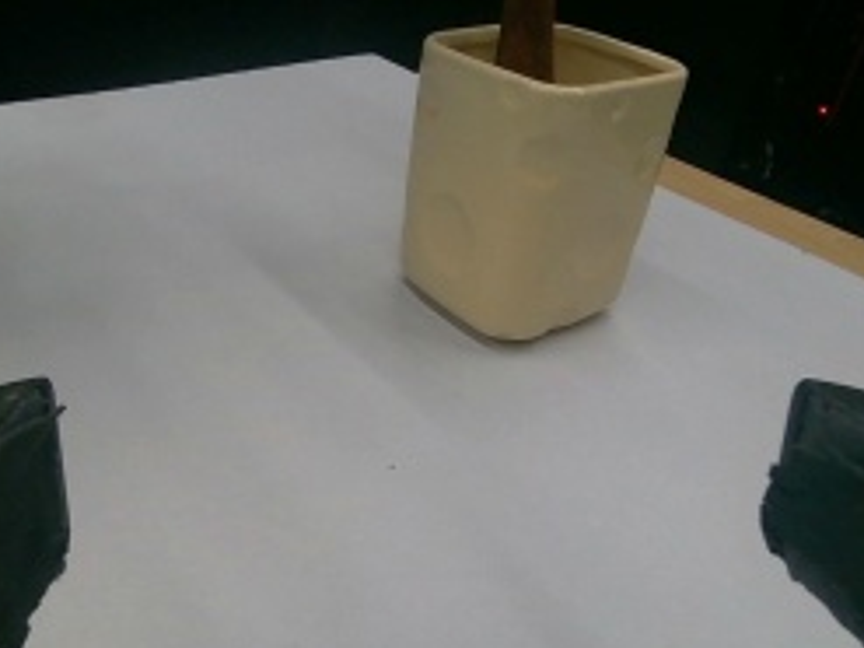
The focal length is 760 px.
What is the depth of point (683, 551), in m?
0.239
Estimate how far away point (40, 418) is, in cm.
7.9
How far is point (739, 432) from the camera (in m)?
0.288
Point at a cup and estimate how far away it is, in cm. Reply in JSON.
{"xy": [533, 183], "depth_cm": 27.4}
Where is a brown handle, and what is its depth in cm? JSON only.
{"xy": [526, 1], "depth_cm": 28.9}
